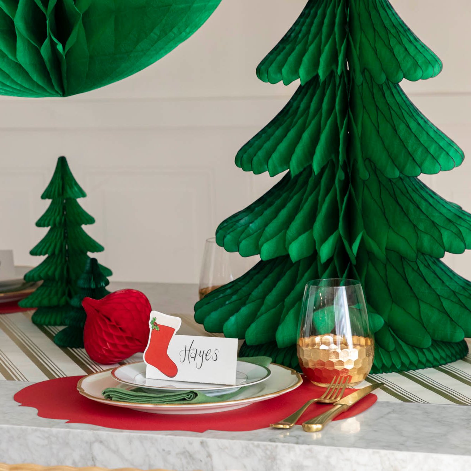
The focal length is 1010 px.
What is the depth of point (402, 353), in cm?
135.9
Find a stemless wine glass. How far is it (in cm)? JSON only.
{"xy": [335, 332], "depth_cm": 121.5}
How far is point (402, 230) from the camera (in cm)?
135.1
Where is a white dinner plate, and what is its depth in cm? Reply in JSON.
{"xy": [239, 401], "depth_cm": 114.1}
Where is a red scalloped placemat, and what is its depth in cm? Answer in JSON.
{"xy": [127, 418], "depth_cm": 114.9}
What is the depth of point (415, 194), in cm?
136.4
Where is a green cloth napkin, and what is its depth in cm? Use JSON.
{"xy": [178, 394], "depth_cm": 114.2}
